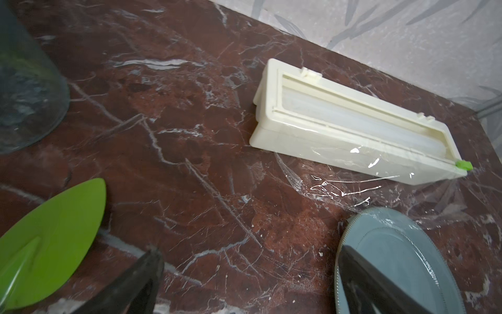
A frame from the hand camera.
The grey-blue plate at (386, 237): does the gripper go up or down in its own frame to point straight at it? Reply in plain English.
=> In gripper coordinates, the vertical direction toward the grey-blue plate at (386, 237) is down.
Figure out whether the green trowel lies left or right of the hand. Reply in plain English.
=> For alignment with the green trowel, the direction of travel is left.
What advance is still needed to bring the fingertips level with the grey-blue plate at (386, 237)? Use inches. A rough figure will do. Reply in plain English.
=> Moving straight along its axis, the tool tip reaches the level of the grey-blue plate after 5 inches.
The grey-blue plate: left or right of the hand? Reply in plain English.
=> The lateral correction needed for the grey-blue plate is to the right.
